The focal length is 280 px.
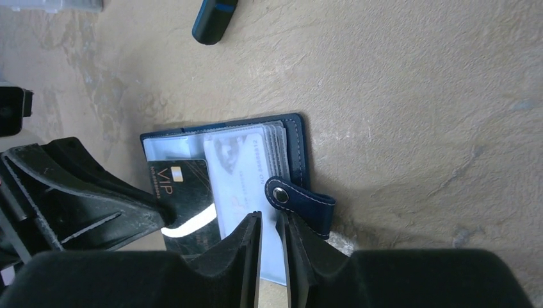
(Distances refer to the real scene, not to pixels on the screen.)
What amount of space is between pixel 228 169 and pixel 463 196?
119 millimetres

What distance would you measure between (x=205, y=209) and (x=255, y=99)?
0.276ft

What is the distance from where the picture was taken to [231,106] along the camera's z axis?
0.176 metres

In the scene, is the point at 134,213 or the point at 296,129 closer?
the point at 296,129

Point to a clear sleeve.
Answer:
(268, 256)

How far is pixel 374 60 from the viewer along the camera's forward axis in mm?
117

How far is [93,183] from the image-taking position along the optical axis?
220 mm

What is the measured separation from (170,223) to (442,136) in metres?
0.188

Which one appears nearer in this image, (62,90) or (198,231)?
(198,231)

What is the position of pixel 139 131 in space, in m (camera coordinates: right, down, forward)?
(-0.128, -0.025, 0.260)

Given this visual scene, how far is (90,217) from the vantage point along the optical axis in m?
0.213

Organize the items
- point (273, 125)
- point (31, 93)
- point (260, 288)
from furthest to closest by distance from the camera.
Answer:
point (31, 93) → point (260, 288) → point (273, 125)

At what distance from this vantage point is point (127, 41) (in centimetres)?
24.4

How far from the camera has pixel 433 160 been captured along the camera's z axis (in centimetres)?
11.0

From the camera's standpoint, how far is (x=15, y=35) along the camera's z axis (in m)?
0.488

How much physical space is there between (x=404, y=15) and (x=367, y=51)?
0.018 metres

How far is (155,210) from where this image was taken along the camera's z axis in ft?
0.673

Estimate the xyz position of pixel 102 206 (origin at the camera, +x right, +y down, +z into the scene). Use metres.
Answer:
(-0.132, 0.037, 0.209)
